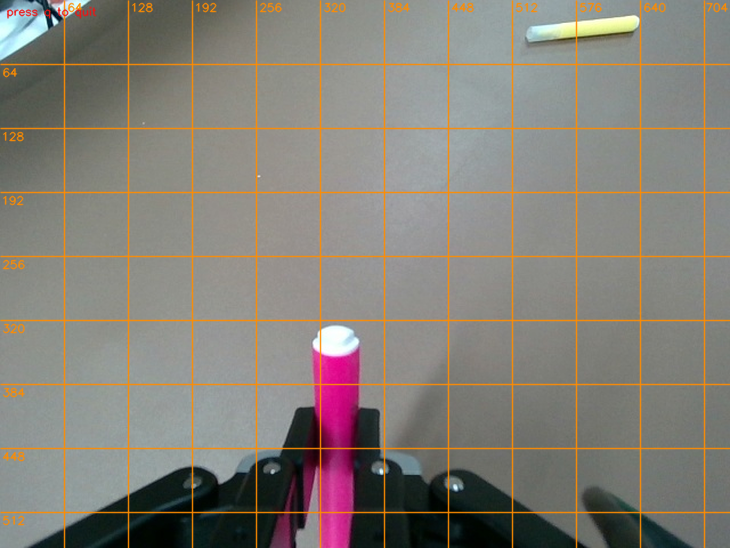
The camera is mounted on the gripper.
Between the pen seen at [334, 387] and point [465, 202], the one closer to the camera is the pen seen at [334, 387].
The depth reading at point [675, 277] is 38.1 centimeters.
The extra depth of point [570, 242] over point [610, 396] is 5.4 centimeters.
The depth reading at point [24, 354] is 33.6 centimeters.
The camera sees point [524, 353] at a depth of 35.0 centimeters.
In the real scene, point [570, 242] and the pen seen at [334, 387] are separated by 32.0 centimeters, point to point.
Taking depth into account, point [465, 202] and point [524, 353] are 14.4 centimeters apart.
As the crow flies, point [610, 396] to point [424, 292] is 16.4 centimeters.
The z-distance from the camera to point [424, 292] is 36.8 centimeters.
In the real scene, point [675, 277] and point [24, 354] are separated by 53.7 centimeters, point to point.
